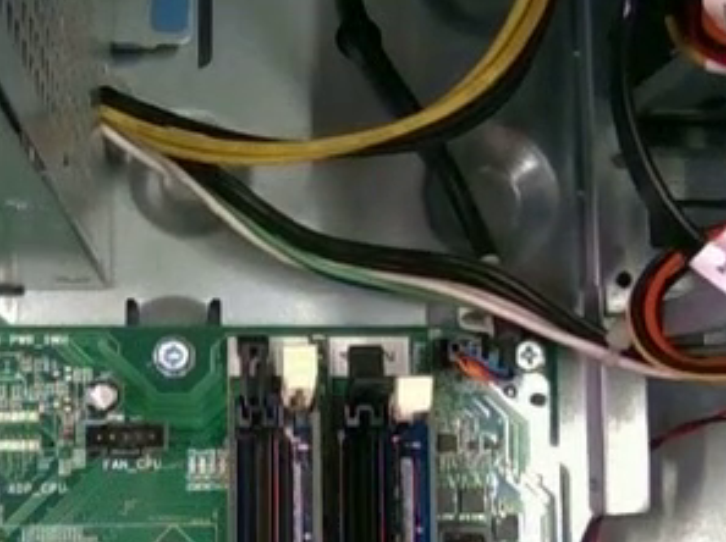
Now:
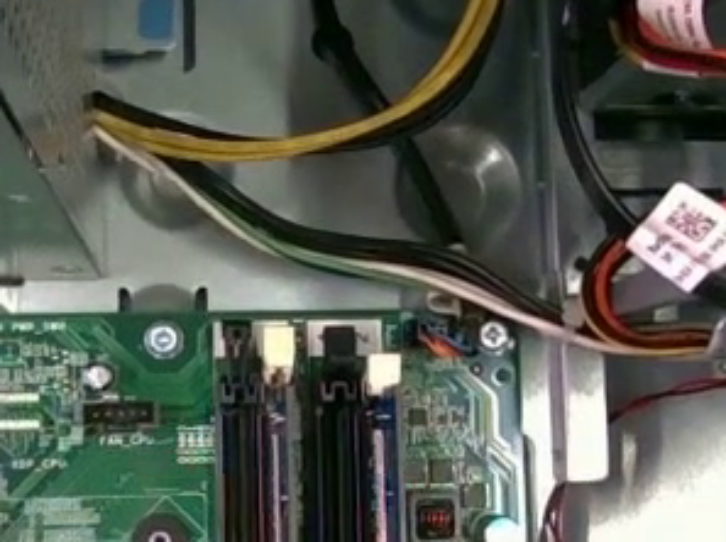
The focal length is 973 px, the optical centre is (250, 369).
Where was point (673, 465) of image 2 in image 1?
[717, 496]
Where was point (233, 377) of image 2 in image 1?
[250, 398]
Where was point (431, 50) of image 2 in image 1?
[469, 46]
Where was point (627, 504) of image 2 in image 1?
[666, 538]
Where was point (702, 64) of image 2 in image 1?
out of view
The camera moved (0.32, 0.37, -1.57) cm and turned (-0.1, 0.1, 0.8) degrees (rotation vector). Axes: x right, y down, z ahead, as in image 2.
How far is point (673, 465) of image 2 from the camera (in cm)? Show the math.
Same point in image 1: (717, 496)
Lens distortion: small
Corrected for the turn = (717, 496) rotated by (0.1, -0.1, -0.8) degrees = (717, 488)
Disparity in x = 717 − 673 = 44 px
Pixels from centre = 717 − 250 = 467 px
Depth = (focal length × move right − pixels from centre × move ahead) / disparity = (973 × 0.32 − 467 × (-1.57)) / 44 = (311.36 − (-733.19)) / 44 = 1044.55 / 44 = 23.7 cm
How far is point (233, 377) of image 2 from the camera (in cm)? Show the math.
Same point in image 1: (250, 398)
Lens distortion: small
Corrected for the turn = (250, 398) rotated by (0.1, -0.1, -0.8) degrees = (249, 396)
Disparity in y = 396 − 377 = 19 px
Pixels from centre = 396 − 369 = 27 px
Depth = (focal length × move down − pixels from centre × move ahead) / disparity = (973 × 0.37 − 27 × (-1.57)) / 19 = (360.01 − (-42.39)) / 19 = 402.4 / 19 = 21.2 cm
